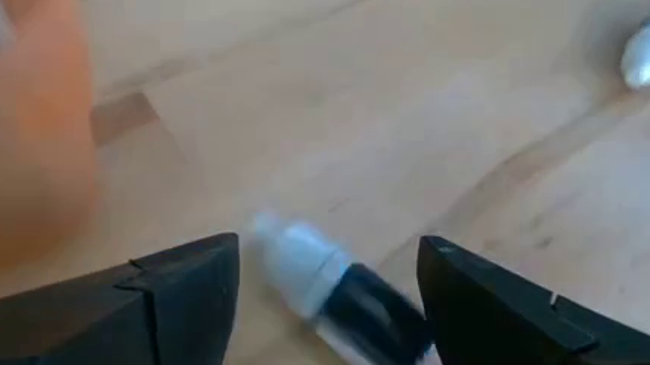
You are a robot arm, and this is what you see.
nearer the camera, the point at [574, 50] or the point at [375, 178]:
the point at [375, 178]
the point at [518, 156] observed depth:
0.16m
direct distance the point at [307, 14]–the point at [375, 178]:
0.07m
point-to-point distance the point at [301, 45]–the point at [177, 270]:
0.11m
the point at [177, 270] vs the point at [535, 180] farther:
the point at [535, 180]
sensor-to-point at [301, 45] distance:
0.16m
